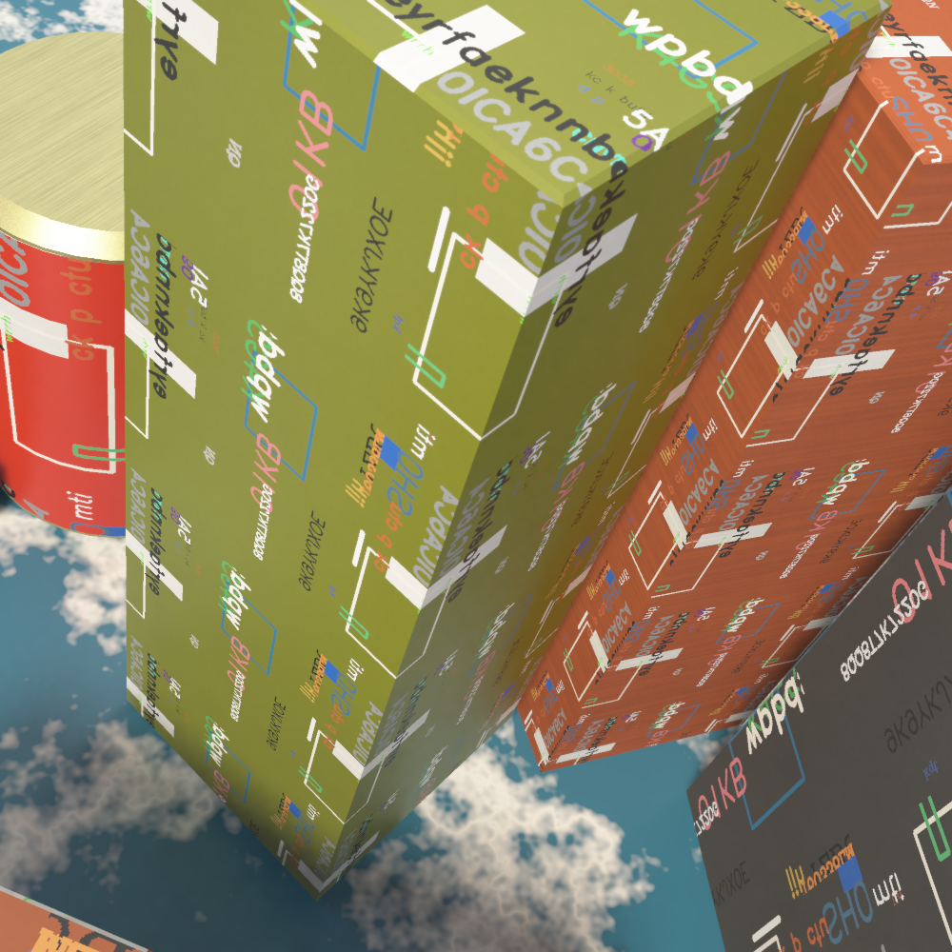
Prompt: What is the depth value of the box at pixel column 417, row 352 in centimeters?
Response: 15.5 cm

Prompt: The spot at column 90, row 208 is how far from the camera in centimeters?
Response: 25.6 cm

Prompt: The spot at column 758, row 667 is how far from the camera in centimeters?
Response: 31.1 cm

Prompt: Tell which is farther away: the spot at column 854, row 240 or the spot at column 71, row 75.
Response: the spot at column 71, row 75

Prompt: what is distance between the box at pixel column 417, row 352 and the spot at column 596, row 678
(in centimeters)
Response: 14.7 cm

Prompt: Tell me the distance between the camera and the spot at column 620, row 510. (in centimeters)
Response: 25.5 cm

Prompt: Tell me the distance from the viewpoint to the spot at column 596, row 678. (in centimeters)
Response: 28.4 cm

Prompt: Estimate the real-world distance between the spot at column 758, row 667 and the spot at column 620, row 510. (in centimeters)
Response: 8.0 cm

